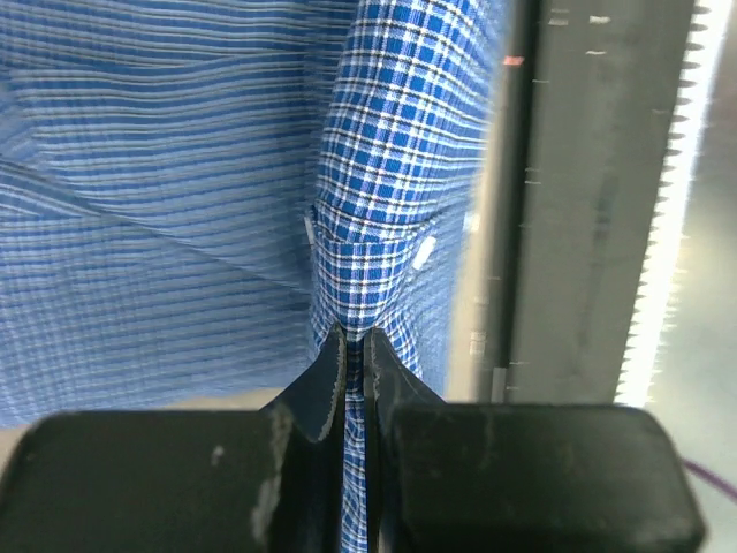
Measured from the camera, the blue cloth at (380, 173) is 14.9cm away.
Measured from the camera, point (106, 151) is 22.3cm away.
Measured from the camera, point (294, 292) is 27.6cm away.
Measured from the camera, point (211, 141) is 23.7cm away.
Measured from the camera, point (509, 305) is 33.0cm away.
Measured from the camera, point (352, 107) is 15.1cm away.
